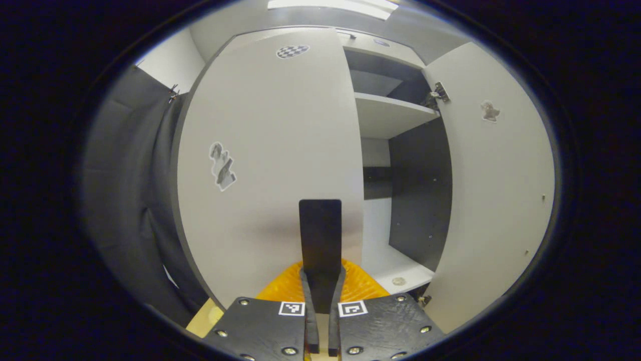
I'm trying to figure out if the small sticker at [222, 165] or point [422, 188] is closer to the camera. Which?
The small sticker at [222, 165].
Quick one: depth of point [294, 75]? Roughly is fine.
18 centimeters.
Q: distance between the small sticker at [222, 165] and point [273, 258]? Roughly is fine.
14 centimeters.
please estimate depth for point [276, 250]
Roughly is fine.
16 centimeters.
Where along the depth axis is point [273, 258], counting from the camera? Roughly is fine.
16 centimeters.
